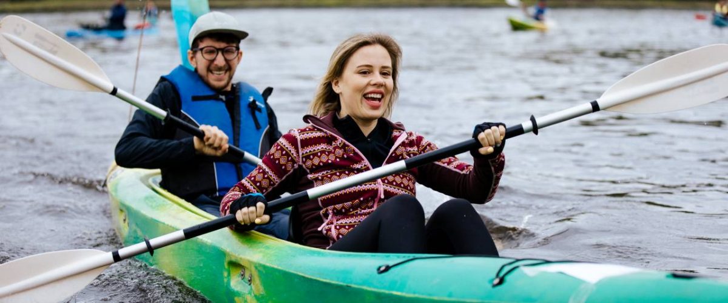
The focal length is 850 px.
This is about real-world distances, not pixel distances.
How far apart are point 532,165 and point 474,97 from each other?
476cm

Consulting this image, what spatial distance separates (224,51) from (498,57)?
47.5 feet

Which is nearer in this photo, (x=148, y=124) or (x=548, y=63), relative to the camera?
(x=148, y=124)

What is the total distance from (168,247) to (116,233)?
1.48 meters

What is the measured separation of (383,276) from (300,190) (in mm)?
792

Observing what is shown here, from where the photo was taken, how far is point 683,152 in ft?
25.9

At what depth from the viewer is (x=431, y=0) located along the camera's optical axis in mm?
52281

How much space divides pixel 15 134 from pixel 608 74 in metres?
9.60

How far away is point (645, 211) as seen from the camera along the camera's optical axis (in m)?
5.75

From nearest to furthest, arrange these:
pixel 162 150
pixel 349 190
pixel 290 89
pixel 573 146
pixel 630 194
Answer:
pixel 349 190, pixel 162 150, pixel 630 194, pixel 573 146, pixel 290 89

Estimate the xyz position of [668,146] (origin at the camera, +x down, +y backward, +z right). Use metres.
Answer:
(-0.05, -8.21, 2.93)

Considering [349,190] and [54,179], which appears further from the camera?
[54,179]

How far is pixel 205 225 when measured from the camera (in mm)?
3410

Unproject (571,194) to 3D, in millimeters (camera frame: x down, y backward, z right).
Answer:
(322, -6426, 1564)

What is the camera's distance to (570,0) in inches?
2060

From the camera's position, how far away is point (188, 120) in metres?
4.60

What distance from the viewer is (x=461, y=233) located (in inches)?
123

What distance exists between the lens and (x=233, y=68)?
4.62 m

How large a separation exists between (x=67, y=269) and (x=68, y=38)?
2120 centimetres

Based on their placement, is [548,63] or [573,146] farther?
[548,63]

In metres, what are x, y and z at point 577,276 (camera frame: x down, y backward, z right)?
(0.37, -2.53, 0.63)

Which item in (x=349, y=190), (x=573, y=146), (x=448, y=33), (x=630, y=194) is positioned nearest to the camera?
(x=349, y=190)

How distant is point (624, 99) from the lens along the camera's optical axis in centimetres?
377
